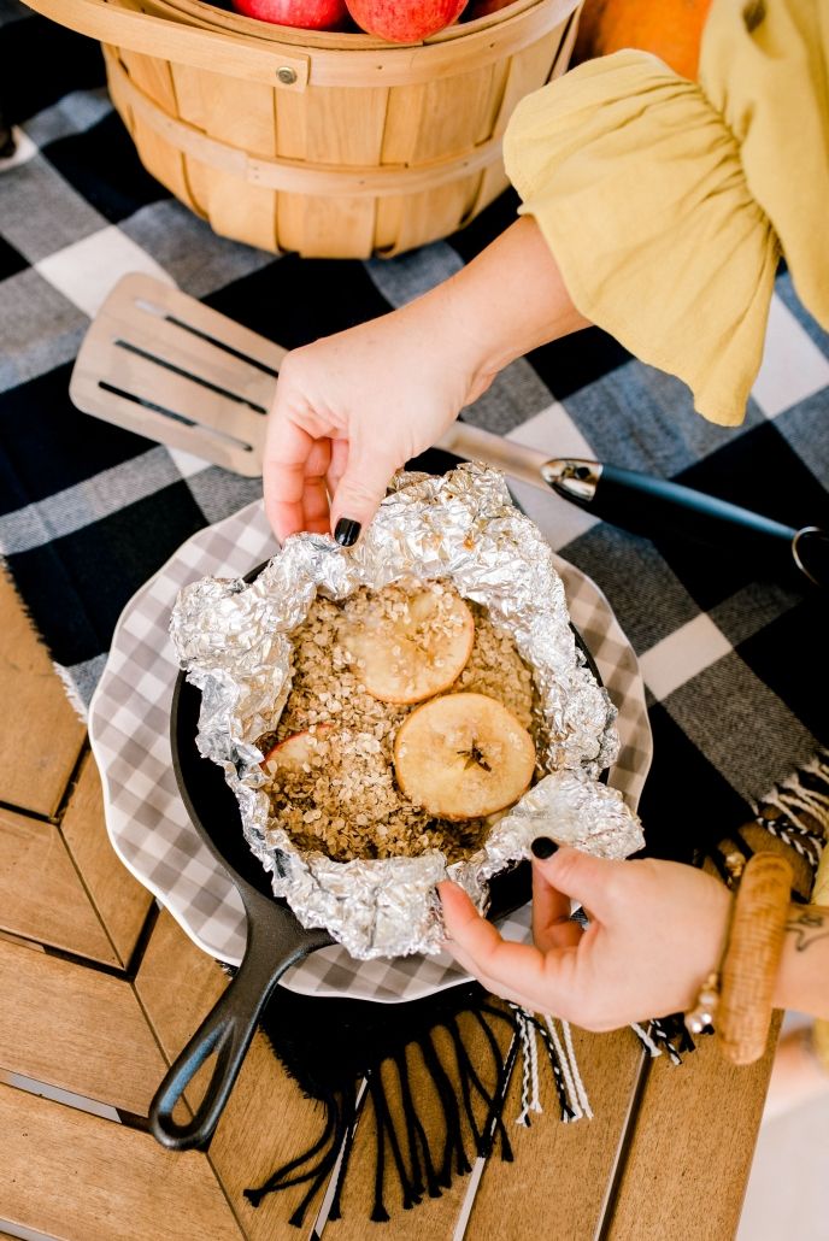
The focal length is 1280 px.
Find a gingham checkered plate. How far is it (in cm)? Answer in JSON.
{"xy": [164, 811], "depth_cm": 64.6}
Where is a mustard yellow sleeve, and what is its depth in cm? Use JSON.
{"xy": [650, 218], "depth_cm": 53.3}
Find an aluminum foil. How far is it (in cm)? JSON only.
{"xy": [259, 690], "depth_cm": 62.7}
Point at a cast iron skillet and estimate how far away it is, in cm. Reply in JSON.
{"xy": [264, 934], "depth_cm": 57.3}
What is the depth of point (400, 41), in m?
0.607
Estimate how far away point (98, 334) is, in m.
0.747
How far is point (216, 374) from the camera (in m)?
0.747
